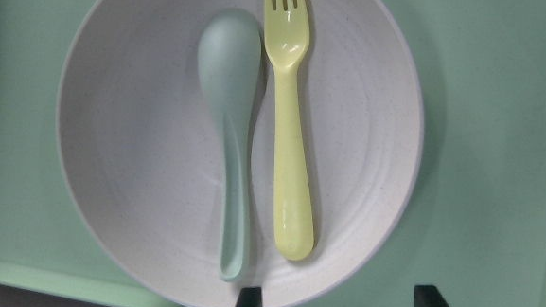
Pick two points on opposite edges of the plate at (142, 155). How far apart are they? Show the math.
Physical size: about 19.6 cm
Opposite edges: (58, 129), (422, 114)
Apparent size = sqrt((422 - 58)^2 + (129 - 114)^2) = 364 px
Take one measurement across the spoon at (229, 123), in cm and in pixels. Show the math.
Physical size: about 14.9 cm
Opposite edges: (229, 9), (229, 280)
Apparent size = 280 - 9 = 271 px
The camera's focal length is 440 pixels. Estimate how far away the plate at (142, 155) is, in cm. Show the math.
Distance from the camera = focal length * physical size / apparent size = 440 * 19.6 / 364 = 23.7 cm
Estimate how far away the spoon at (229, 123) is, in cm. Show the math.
Distance from the camera = focal length * physical size / apparent size = 440 * 14.9 / 271 = 24.2 cm
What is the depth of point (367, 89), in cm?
23.8
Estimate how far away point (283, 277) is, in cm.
24.0
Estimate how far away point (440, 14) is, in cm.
23.8
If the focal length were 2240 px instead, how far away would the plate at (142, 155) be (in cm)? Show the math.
Distance from the camera = focal length * physical size / apparent size = 2240 * 19.6 / 364 = 120.6 cm
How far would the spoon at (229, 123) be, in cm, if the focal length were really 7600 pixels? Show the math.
Distance from the camera = focal length * physical size / apparent size = 7600 * 14.9 / 271 = 417.9 cm
